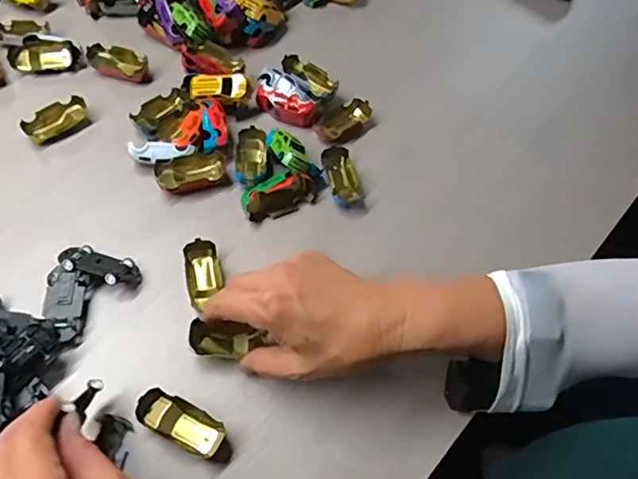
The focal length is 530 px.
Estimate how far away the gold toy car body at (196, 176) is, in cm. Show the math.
Opposite edges: (156, 182), (227, 165)
Actual size ≈ 6.8 cm
Apparent size = √((227 − 156)² + (182 − 165)²) = 73 px
Distance = focal length × actual size ÷ apparent size = 530 × 6.8 ÷ 73 = 49.4 cm
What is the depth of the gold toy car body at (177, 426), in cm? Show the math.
Opposite edges: (138, 399), (230, 451)
Actual size ≈ 7.6 cm
Apparent size = √((230 − 138)² + (451 − 399)²) = 106 px
Distance = focal length × actual size ÷ apparent size = 530 × 7.6 ÷ 106 = 38.0 cm
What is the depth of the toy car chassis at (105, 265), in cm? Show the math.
Opposite edges: (58, 255), (142, 282)
Actual size ≈ 7.3 cm
Apparent size = √((142 − 58)² + (282 − 255)²) = 88 px
Distance = focal length × actual size ÷ apparent size = 530 × 7.3 ÷ 88 = 44.0 cm
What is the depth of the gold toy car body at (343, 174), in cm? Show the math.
Opposite edges: (330, 146), (355, 209)
Actual size ≈ 6.4 cm
Apparent size = √((355 − 330)² + (209 − 146)²) = 68 px
Distance = focal length × actual size ÷ apparent size = 530 × 6.4 ÷ 68 = 49.9 cm
